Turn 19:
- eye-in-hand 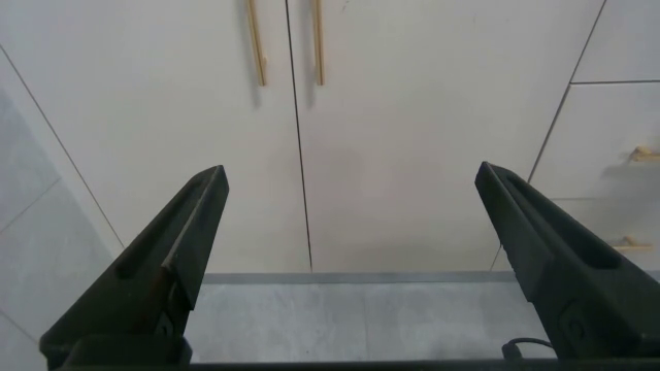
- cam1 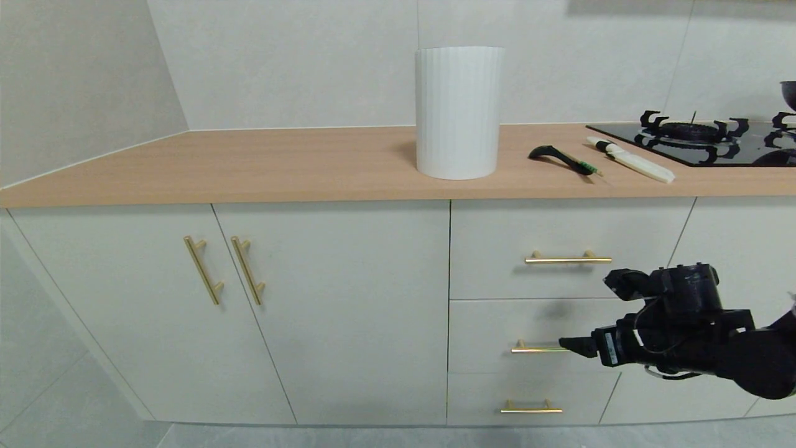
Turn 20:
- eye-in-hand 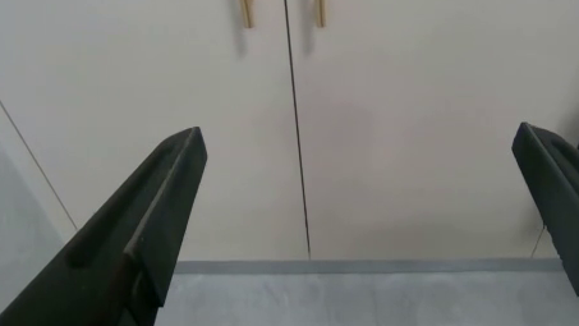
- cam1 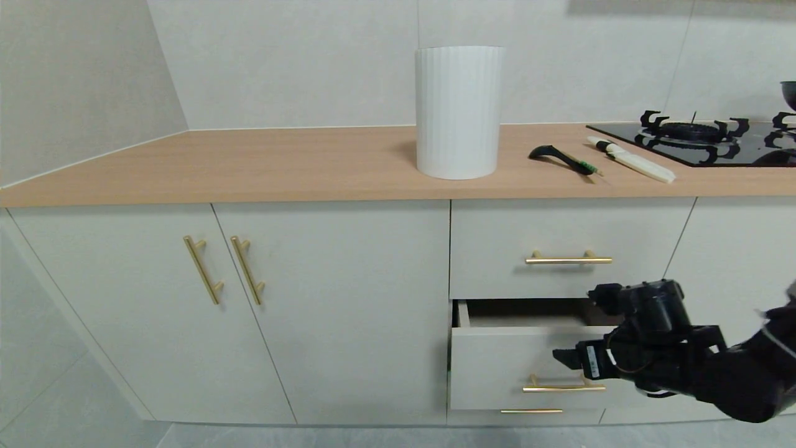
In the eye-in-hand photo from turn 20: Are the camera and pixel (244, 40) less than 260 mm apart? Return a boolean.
False
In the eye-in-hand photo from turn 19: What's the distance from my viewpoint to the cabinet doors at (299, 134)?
Roughly 543 mm.
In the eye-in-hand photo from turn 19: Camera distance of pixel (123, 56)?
Somewhere near 461 mm.
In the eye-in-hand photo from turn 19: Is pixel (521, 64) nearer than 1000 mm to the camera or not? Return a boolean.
True
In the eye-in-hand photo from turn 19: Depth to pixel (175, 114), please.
Pixel (175, 114) sits about 517 mm away.
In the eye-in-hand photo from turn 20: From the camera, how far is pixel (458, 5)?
457 mm, roughly.
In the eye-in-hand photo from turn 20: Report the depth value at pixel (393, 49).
497 mm, roughly.
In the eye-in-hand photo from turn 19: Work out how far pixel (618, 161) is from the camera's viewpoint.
Close to 582 mm.
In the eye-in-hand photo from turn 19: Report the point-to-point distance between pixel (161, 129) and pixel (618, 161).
780 mm
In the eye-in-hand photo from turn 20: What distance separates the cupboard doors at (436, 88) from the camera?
Roughly 526 mm.
